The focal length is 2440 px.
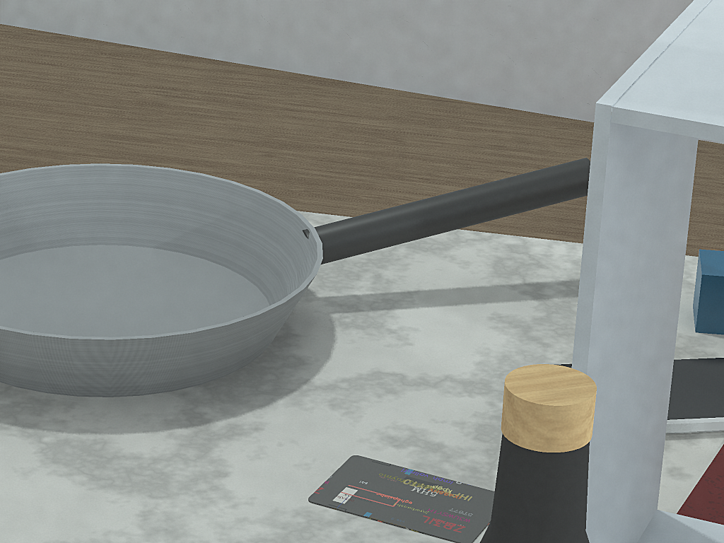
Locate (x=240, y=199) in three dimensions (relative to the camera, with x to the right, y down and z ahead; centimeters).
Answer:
(-7.1, -4.2, 142.7)

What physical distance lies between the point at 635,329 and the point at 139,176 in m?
0.47

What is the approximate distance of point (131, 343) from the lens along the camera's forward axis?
123.9 centimetres

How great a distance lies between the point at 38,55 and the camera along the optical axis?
15.005 feet

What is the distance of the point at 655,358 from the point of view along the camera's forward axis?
1107 mm

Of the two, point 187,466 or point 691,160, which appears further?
point 187,466

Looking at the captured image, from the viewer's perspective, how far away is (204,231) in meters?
1.43

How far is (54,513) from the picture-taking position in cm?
116.2

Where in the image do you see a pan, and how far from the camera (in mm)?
[186,268], 1419 mm

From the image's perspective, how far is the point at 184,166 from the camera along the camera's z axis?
4.10 m

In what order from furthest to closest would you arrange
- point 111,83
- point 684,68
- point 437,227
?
point 111,83 → point 437,227 → point 684,68

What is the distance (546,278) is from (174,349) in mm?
279

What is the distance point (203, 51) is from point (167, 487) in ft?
11.34

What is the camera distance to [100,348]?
4.068 feet

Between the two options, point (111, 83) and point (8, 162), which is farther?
point (111, 83)

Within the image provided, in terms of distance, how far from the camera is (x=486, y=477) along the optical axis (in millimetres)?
1214

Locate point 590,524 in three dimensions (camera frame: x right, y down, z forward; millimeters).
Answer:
(98, 108, 1048)

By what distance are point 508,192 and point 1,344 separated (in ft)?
1.03
